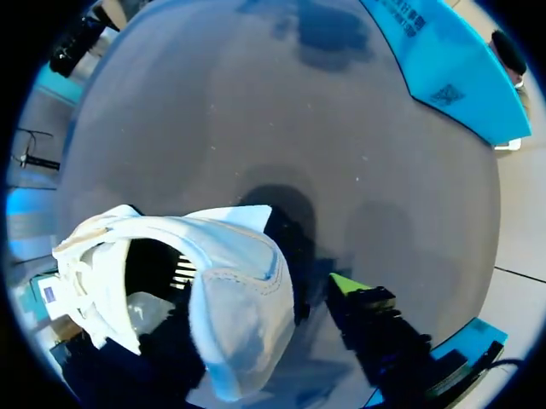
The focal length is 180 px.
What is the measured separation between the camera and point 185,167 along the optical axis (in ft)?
0.469

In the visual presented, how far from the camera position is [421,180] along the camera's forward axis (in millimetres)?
155

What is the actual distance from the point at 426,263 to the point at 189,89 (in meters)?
0.333

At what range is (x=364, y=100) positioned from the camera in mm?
151

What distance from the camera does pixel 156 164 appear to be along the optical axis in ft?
0.462

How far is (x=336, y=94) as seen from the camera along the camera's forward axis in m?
0.149

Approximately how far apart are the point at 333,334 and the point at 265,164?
0.184m

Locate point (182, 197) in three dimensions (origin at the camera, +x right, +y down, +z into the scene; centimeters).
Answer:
(-9.2, -1.1, 14.3)

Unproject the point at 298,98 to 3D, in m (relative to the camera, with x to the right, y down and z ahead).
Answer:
(0.012, -0.106, 0.147)

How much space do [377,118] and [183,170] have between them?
0.198 metres

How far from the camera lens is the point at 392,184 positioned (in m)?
0.153

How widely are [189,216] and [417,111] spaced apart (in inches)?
11.07

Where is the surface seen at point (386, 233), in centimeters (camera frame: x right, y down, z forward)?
(9.7, 2.4, 15.3)

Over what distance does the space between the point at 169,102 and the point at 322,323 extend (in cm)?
28.3

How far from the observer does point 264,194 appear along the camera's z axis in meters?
0.147

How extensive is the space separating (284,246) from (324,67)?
0.627 feet

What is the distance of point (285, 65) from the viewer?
0.478 feet

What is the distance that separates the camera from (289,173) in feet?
0.485
